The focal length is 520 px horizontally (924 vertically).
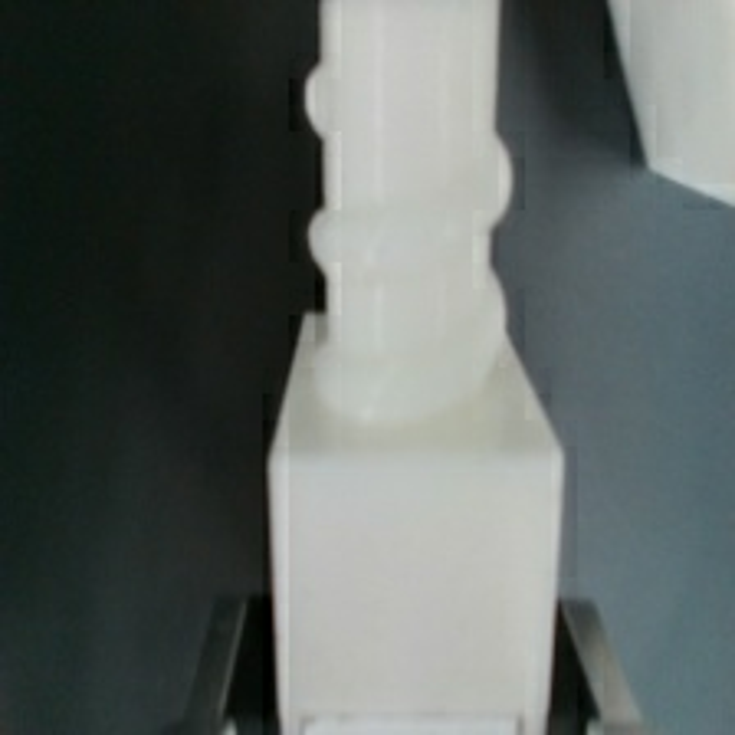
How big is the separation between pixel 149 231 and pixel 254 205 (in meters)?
0.021

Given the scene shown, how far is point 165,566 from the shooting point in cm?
12.1

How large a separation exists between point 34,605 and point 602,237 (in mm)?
137

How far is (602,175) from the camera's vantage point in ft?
0.367

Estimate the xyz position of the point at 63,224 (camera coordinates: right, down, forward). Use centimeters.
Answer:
(-6.1, -1.5, 10.3)

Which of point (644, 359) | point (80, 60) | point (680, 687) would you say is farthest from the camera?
point (680, 687)

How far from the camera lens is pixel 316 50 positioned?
101 mm

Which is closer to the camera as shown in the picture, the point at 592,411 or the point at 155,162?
the point at 155,162

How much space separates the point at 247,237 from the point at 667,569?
0.116 m

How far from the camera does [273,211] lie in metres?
0.107

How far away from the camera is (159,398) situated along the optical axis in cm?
11.2

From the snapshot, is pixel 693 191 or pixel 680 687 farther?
pixel 680 687

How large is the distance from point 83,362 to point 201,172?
3.4 centimetres

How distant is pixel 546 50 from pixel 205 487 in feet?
0.296

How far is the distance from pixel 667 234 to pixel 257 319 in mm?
91

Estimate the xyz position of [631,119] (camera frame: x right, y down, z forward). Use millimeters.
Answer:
(55, -29, 110)

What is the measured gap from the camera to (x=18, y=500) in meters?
0.114

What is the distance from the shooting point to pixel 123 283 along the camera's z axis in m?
0.106

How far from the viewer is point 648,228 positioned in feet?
0.379

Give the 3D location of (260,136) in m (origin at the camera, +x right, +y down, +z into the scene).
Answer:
(-0.022, -0.025, 0.103)

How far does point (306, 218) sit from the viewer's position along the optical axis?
0.107 meters

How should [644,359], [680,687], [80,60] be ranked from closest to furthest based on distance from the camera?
[80,60], [644,359], [680,687]

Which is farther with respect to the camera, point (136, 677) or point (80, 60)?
point (136, 677)
